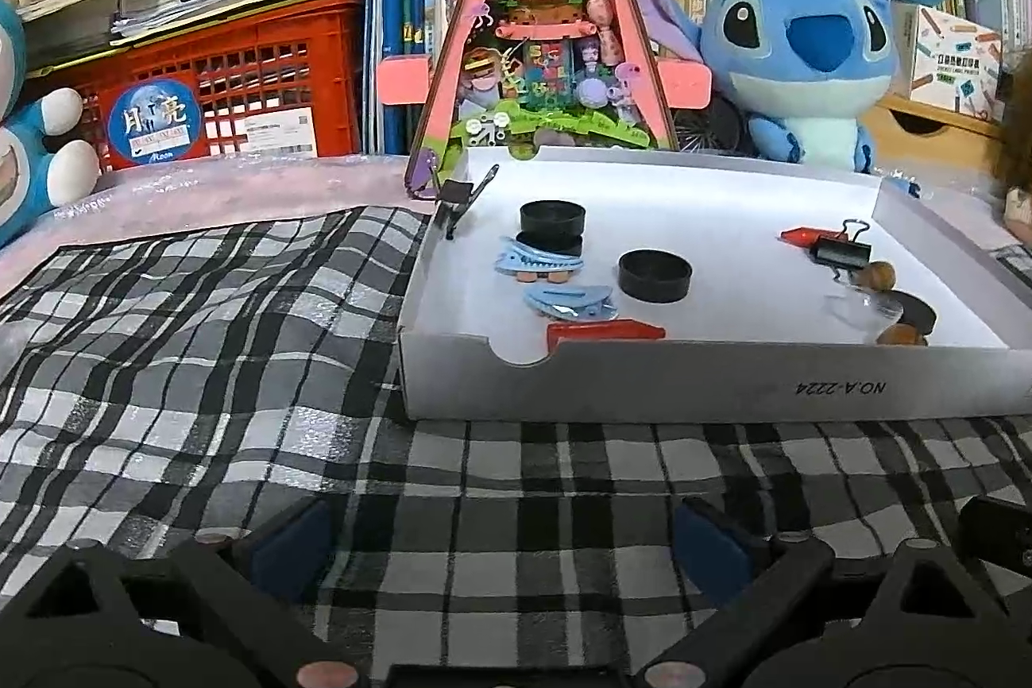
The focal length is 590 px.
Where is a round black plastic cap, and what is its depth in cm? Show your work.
Pixel: (651, 275)
Opposite edges: (618, 269), (690, 283)
Size in pixels = sqrt((690 - 618)^2 + (283 - 269)^2) = 73 px
Physical size: about 3.2 cm
Distance from the camera = focal length * physical size / size in pixels = 590 * 3.2 / 73 = 25.9 cm
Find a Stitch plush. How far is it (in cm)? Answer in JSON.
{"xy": [793, 41], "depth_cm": 30.1}
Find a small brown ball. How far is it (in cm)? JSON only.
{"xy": [876, 275], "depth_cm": 25.8}
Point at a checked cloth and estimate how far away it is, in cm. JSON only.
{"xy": [206, 379], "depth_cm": 20.4}
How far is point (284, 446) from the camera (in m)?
0.18
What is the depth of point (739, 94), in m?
0.36
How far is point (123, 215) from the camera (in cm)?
36.1
